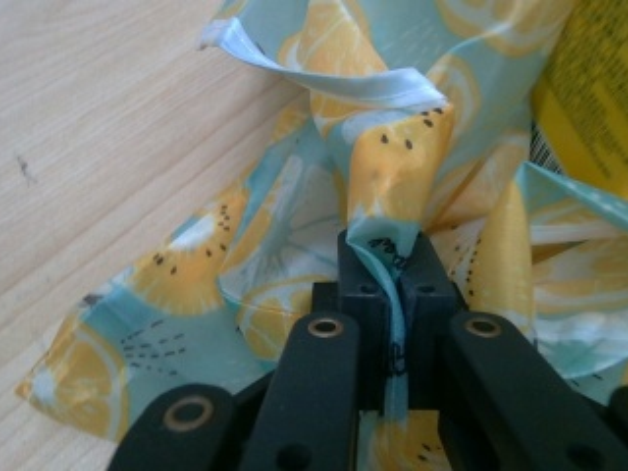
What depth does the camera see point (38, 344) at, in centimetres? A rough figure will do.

The distance from the camera to point (38, 344) is 14 centimetres.

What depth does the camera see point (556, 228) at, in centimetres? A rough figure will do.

The distance from the camera to point (556, 228) is 9 centimetres.

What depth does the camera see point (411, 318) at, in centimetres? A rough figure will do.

The distance from the camera to point (411, 318) is 8 centimetres.

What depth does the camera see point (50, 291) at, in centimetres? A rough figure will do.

The distance from the camera to point (50, 291) is 15 centimetres.

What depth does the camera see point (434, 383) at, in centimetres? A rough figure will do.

The distance from the camera to point (434, 383) is 8 centimetres.

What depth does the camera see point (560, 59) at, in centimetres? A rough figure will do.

The distance from the camera to point (560, 59) is 12 centimetres.

